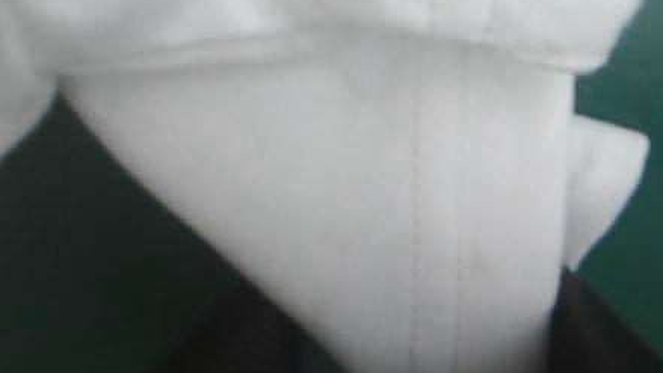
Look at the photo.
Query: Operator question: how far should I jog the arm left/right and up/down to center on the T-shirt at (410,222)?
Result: Left: 0.1 cm and up: 2.6 cm
